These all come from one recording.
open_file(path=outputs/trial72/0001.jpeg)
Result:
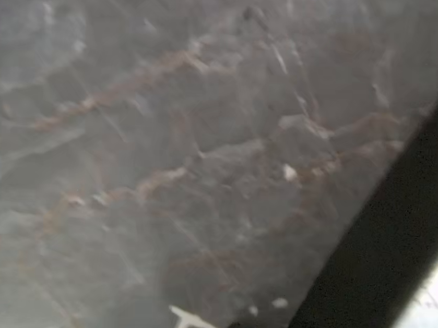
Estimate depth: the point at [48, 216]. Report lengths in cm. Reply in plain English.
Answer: I'd say 9.1 centimetres.
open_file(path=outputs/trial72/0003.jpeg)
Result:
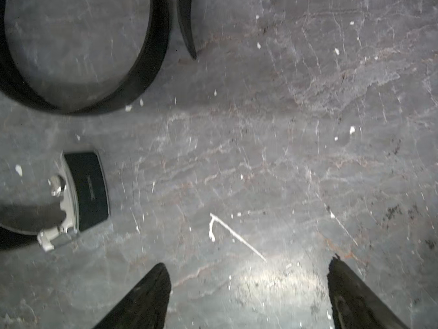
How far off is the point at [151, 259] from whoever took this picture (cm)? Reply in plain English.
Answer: It's 23.5 centimetres away.
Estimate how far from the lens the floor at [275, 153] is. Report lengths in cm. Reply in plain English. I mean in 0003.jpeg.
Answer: I'd say 20.3 centimetres.
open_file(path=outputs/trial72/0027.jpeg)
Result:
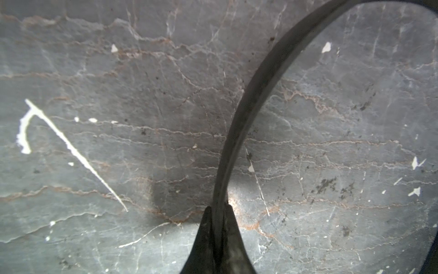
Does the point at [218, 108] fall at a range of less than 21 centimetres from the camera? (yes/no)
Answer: Yes.
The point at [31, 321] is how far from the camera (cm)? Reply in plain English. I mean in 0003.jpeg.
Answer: 26.6 centimetres from the camera.
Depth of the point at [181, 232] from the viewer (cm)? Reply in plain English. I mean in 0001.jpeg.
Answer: That's 8.8 centimetres.
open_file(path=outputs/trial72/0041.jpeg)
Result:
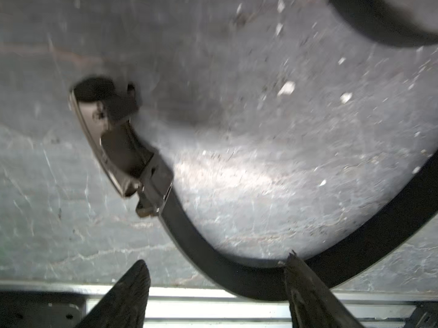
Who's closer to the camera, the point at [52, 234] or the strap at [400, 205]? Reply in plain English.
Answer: The point at [52, 234] is closest.
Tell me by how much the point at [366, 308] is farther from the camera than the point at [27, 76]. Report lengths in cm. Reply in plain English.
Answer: Around 13.0 centimetres deeper.
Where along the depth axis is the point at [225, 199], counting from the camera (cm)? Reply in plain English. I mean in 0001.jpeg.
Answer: Around 8.4 centimetres.
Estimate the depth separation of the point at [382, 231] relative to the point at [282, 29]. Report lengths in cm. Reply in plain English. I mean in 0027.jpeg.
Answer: I'd say 4.1 centimetres.
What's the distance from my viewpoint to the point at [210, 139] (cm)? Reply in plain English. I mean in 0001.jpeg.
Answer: That's 8.1 centimetres.
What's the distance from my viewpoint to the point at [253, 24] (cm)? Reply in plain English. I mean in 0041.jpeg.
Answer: Estimated at 14.0 centimetres.
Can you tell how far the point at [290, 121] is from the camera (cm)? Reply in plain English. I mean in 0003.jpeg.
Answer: Roughly 19.8 centimetres from the viewpoint.
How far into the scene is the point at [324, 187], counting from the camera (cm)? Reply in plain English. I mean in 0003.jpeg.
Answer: Maybe 19.7 centimetres.
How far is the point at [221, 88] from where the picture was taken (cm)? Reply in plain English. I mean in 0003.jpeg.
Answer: 20.8 centimetres or so.
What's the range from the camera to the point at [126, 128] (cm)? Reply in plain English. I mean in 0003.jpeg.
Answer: 22.9 centimetres, roughly.
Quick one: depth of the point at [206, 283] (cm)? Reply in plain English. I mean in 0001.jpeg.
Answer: The camera is 9.1 centimetres from the point at [206, 283].
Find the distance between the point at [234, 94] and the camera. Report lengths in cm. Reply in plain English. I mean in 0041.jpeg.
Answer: The point at [234, 94] sits about 15.4 centimetres away.
